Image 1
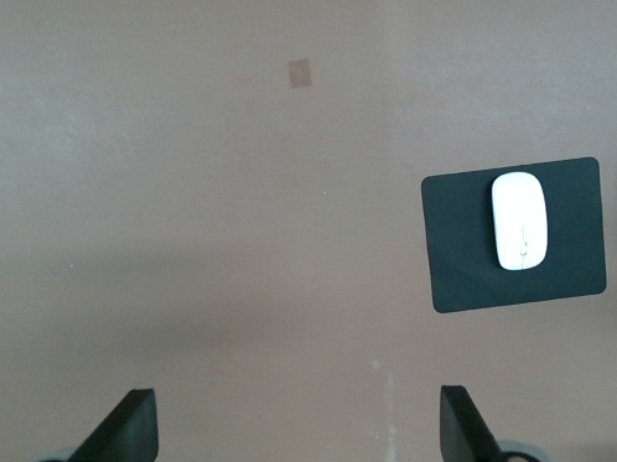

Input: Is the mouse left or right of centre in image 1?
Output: right
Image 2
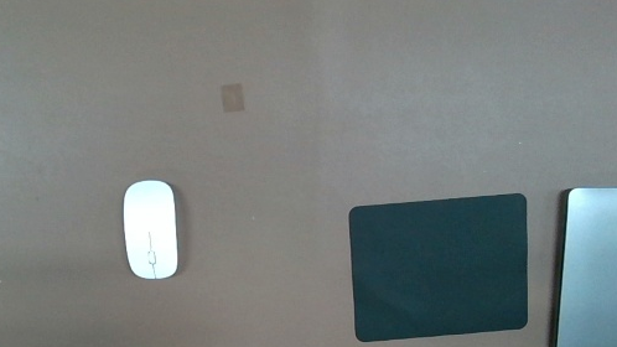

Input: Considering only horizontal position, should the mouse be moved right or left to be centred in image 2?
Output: right
